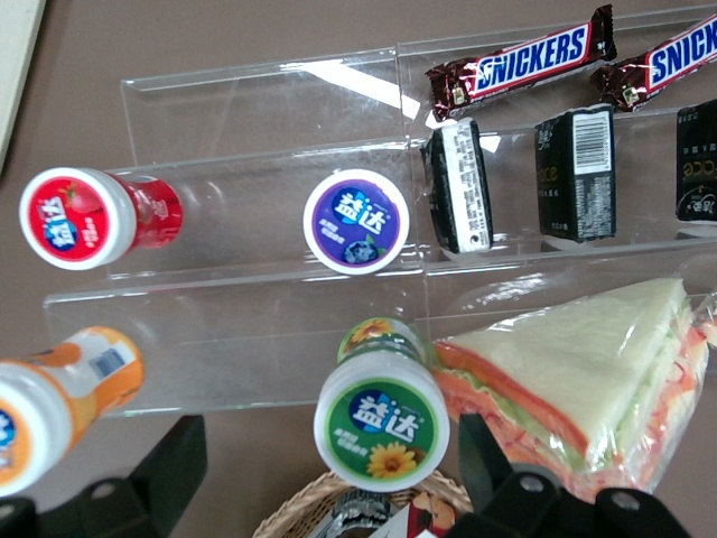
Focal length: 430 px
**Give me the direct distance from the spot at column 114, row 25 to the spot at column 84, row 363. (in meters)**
0.314 meters.

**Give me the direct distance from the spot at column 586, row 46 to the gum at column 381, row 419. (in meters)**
0.310 meters.

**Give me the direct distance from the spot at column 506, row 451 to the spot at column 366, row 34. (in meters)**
0.336 meters.

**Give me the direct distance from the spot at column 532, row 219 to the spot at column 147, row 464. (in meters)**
0.348 meters.

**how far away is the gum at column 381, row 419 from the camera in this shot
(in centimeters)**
17.2 centimeters.

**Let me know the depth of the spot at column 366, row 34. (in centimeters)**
36.5 centimeters.

